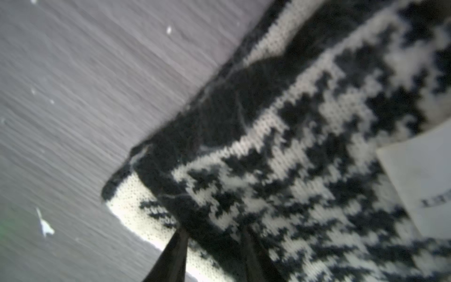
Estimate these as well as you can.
Right now, the scarf located at [293, 146] is 6.3 centimetres from the gripper tips.
